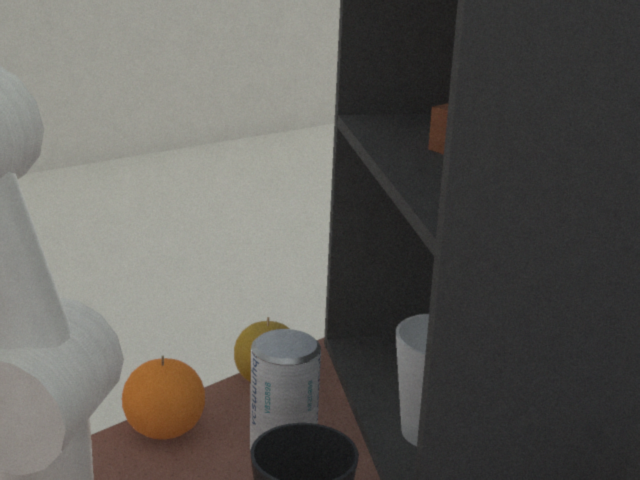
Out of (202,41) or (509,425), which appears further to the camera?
(202,41)

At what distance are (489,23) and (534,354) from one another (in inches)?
10.61

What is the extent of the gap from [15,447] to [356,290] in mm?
540

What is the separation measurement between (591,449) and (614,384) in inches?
2.50

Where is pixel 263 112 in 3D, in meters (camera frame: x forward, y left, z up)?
(4.914, 0.285, 0.644)

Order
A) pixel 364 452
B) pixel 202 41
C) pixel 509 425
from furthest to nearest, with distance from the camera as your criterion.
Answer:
pixel 202 41 → pixel 364 452 → pixel 509 425

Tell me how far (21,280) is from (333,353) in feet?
1.73

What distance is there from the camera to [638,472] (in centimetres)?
84.5

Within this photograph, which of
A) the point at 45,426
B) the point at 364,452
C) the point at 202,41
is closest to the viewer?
the point at 45,426

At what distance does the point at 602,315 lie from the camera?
77.3 cm

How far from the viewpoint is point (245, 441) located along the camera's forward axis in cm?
98.1

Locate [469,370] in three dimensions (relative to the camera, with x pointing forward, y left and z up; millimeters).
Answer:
(769, -118, -103)

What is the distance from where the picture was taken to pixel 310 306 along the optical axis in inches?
125.16

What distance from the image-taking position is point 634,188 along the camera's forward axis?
734mm

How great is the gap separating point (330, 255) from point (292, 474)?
340 mm

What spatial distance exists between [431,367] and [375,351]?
37.7 centimetres

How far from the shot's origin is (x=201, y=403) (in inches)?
38.06

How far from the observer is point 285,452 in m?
0.82

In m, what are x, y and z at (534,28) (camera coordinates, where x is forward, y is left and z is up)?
(0.670, -0.148, 0.145)

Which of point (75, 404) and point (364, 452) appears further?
point (364, 452)

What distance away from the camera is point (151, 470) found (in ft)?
3.05

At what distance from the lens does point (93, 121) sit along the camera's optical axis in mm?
4377
